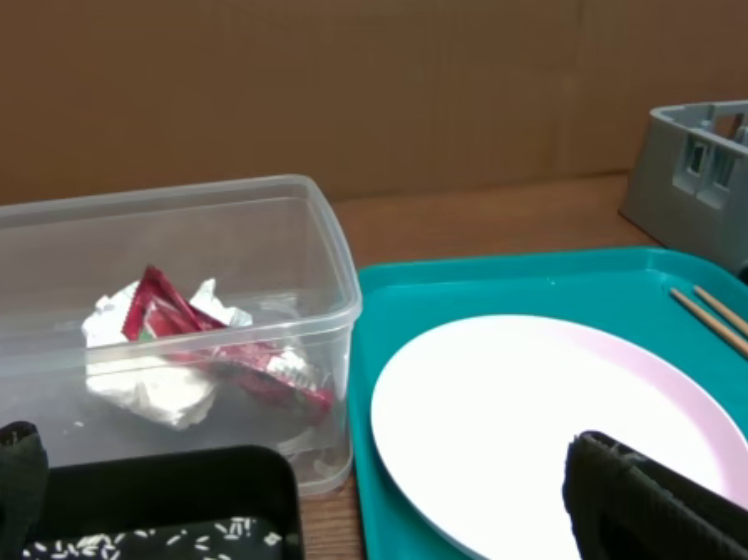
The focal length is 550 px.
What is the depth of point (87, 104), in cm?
55.9
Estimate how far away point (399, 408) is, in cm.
31.0
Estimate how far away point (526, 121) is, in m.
0.597
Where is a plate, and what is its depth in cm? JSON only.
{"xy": [501, 383], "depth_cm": 33.5}
